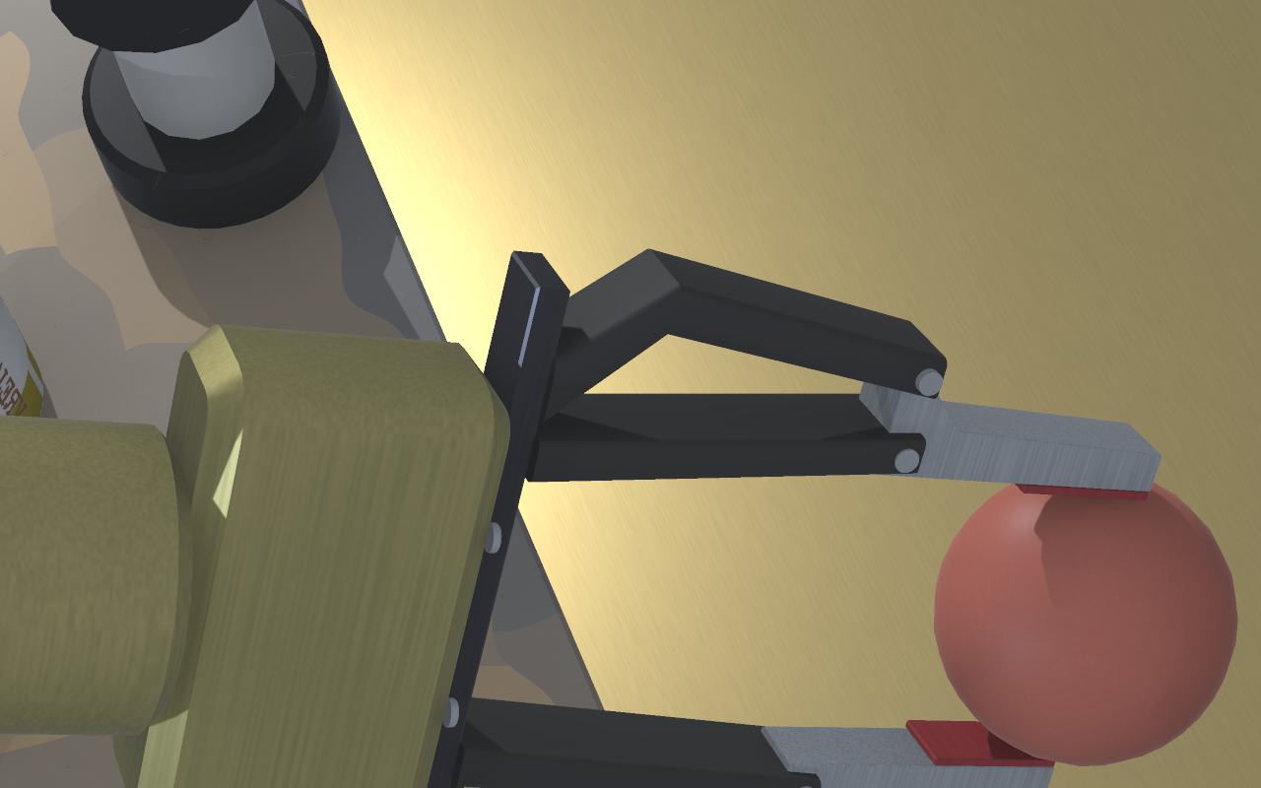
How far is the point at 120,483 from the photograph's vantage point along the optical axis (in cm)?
42.0

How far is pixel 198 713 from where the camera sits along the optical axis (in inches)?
17.24

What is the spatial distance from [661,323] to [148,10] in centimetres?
50.7

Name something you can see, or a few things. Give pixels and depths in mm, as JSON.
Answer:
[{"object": "ball", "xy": [1085, 622], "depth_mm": 485}]

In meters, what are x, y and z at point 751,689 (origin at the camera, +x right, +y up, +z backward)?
(0.077, -0.188, -1.727)

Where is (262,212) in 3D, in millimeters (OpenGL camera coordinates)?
(-137, 68, -1010)

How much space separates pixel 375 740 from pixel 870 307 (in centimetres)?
142.3

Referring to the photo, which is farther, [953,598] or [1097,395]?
[1097,395]

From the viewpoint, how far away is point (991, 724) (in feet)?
1.656

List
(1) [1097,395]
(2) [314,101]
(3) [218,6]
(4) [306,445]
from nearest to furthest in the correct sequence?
(4) [306,445]
(3) [218,6]
(2) [314,101]
(1) [1097,395]

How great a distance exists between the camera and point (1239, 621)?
172.7 centimetres

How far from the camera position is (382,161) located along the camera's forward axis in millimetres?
1940

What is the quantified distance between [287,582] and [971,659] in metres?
0.136

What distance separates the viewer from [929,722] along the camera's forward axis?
52.0 cm

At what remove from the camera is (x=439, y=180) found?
6.328ft

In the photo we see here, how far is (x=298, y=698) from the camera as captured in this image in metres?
0.443

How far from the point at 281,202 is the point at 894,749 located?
0.550 meters

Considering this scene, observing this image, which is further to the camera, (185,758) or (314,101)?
(314,101)
